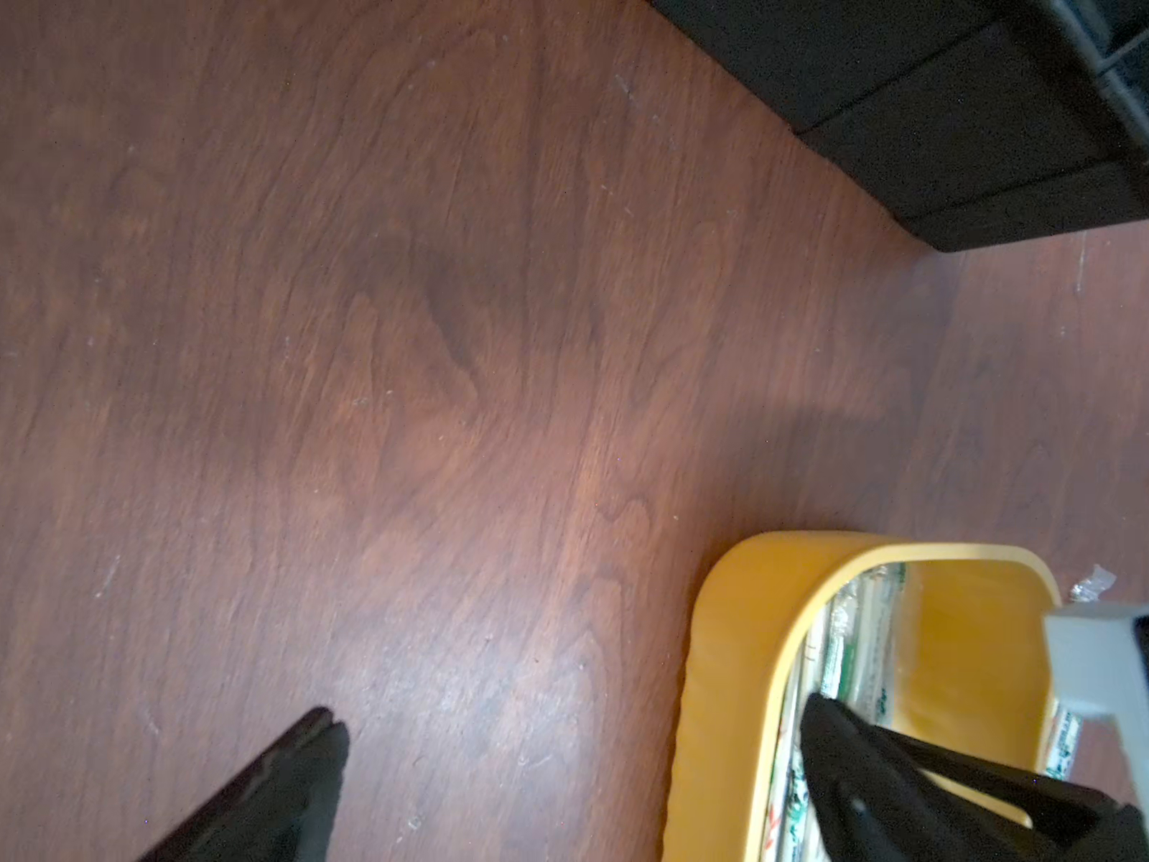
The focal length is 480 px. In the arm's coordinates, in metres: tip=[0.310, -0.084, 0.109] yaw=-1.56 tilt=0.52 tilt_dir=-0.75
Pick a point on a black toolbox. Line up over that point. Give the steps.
Black toolbox: pixel (1013, 118)
Where the gripper would land: (488, 555)
Gap right in the picture ≈ 0.162 m
Gap up in the picture ≈ 0.140 m
Picture right, in the arm's axes = (cos(yaw), sin(yaw)) = (cos(-1.56), sin(-1.56)) = (0.011, -1.000)
Picture up, in the arm's axes = (-sin(yaw), cos(yaw)) = (1.000, 0.011)
Move = gap right * picture right + gap up * picture up = 0.162 * (0.011, -1.000) + 0.140 * (1.000, 0.011) = (0.142, -0.160) m
Target = tip + move = (0.310, -0.084) + (0.142, -0.160) = (0.452, -0.244) m
Length of the move = sqrt(0.142^2 + (-0.160)^2) = 0.214 m
Lined up before the move (within 0.02 m)? 0.214 >= 0.02, so no
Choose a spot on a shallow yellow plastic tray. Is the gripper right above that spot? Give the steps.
Shallow yellow plastic tray: pixel (974, 695)
Where the gripper would land: (488, 555)
Gap right in the picture ≈ 0.229 m
Gap up in the picture ≈ -0.083 m
Picture right, in the arm's axes = (cos(yaw), sin(yaw)) = (cos(-1.56), sin(-1.56)) = (0.011, -1.000)
Picture up, in the arm's axes = (-sin(yaw), cos(yaw)) = (1.000, 0.011)
Move = gap right * picture right + gap up * picture up = 0.229 * (0.011, -1.000) + (-0.083) * (1.000, 0.011) = (-0.080, -0.230) m
Target = tip + move = (0.310, -0.084) + (-0.080, -0.230) = (0.230, -0.314) m
Length of the move = sqrt((-0.080)^2 + (-0.230)^2) = 0.244 m
Lined up (within 0.02 m)? 0.244 >= 0.02, so no
